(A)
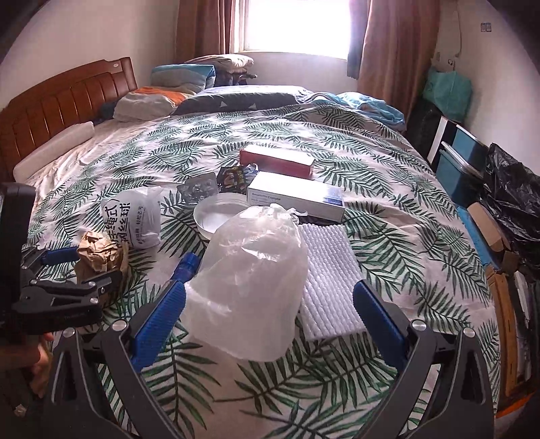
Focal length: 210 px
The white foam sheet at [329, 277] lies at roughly 0.194 meters from the camera.
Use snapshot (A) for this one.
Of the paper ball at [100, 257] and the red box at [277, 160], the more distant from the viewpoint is the red box.
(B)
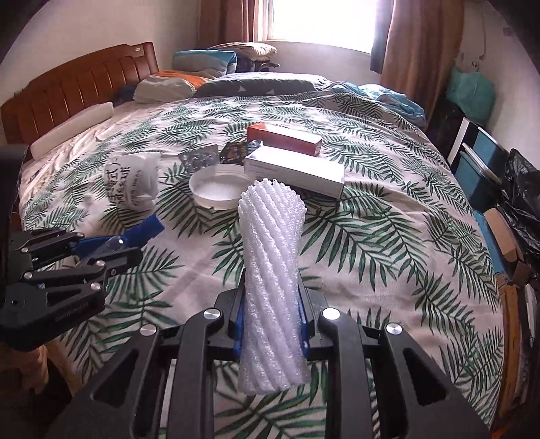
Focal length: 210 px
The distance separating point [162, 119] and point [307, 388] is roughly 0.821 meters.
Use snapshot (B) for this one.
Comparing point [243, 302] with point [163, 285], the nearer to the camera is point [243, 302].
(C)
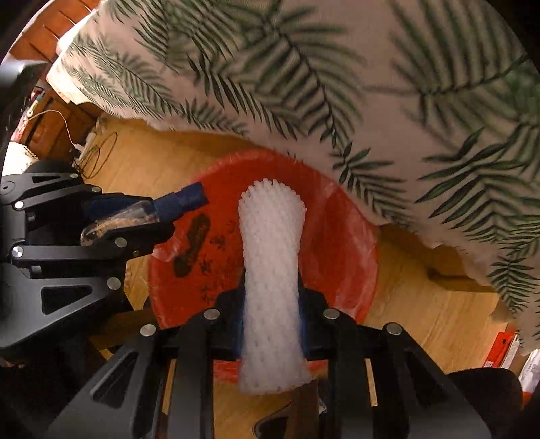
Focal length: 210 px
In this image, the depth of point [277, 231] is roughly 0.123 meters.
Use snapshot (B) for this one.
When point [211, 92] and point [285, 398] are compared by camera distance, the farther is point [211, 92].
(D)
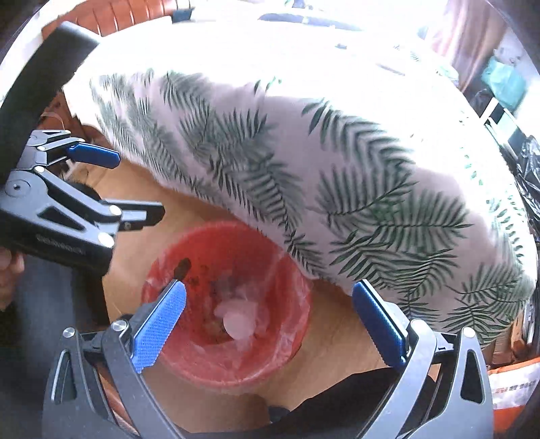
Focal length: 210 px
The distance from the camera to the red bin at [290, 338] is 0.298 meters.
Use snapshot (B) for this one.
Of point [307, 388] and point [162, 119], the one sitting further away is point [162, 119].
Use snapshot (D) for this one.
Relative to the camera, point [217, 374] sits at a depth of 0.279 meters.
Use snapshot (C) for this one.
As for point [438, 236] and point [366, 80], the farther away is point [438, 236].
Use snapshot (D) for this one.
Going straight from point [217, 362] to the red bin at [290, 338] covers 0.142 meters.
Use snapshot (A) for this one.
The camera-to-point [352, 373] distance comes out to 0.136 meters.
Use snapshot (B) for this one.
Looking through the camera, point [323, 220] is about 0.233 meters away.
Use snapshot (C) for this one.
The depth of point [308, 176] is 0.255 meters.
